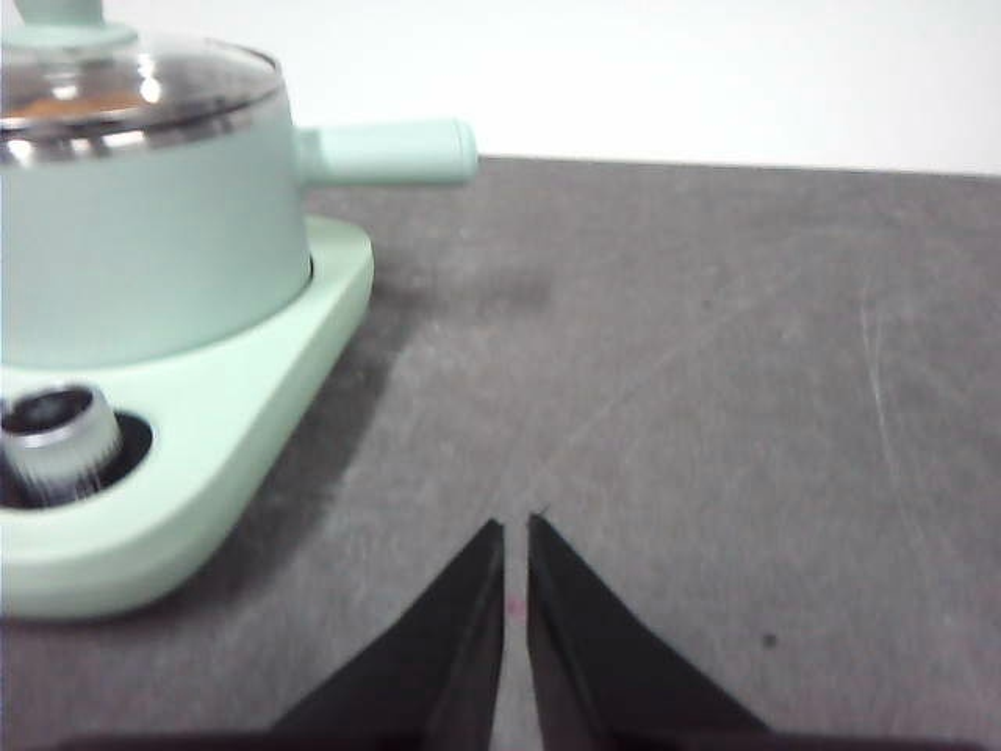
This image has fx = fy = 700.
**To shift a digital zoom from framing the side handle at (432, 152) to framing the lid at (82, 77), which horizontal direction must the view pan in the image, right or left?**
left

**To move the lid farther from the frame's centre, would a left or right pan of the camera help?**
right

